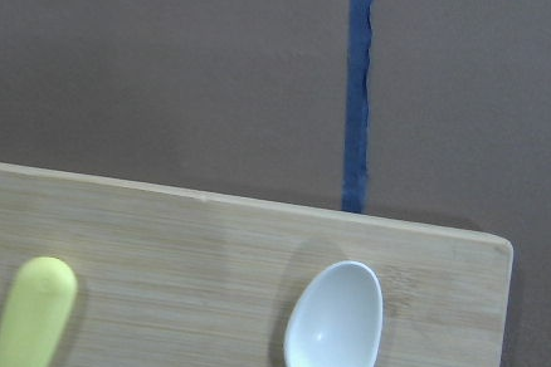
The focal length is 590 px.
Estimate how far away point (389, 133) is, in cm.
23.9
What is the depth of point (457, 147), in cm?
23.9
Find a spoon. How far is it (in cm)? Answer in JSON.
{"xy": [332, 333], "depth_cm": 21.5}
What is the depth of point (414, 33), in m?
0.24
